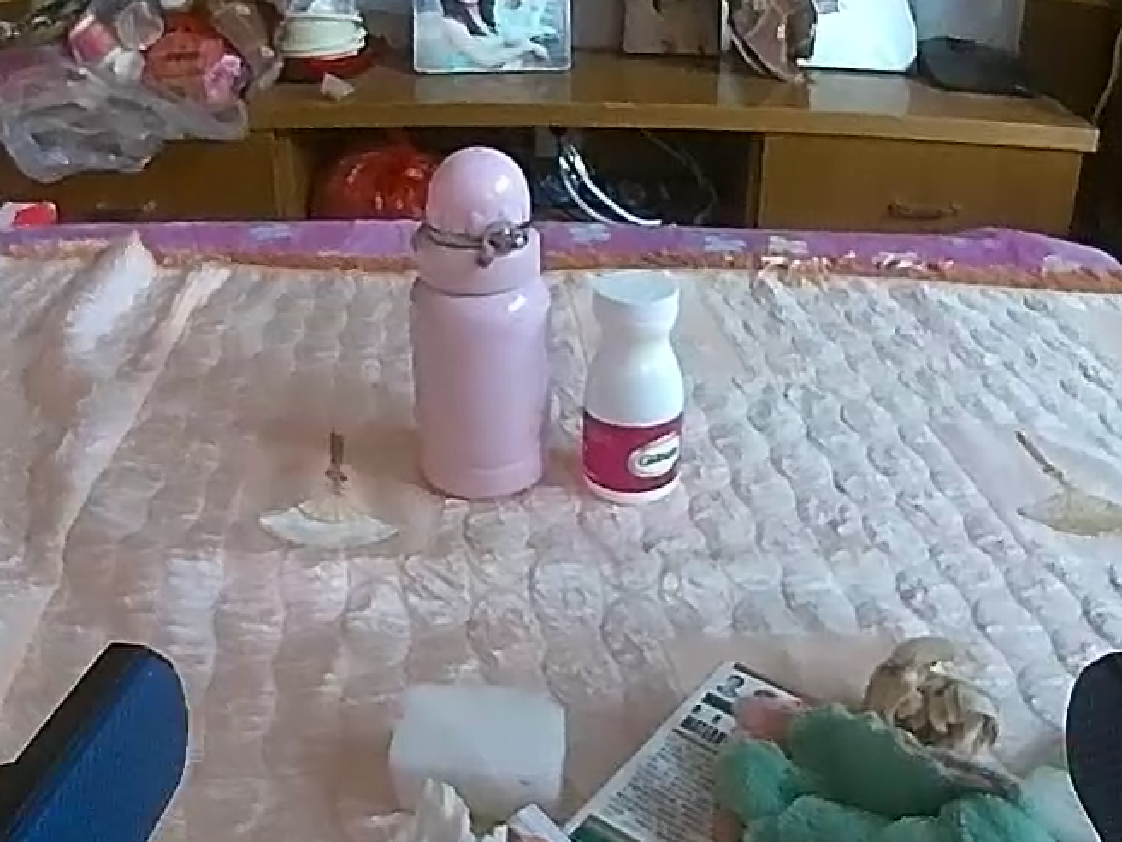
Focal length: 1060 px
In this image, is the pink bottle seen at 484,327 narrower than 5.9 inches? Yes
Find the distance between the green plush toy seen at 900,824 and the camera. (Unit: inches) 10.9
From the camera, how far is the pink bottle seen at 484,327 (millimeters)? 480
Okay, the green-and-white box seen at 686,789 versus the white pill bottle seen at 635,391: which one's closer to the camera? green-and-white box
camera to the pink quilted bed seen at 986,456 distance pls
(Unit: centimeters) 57.3
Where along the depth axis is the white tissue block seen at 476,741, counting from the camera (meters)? 0.343
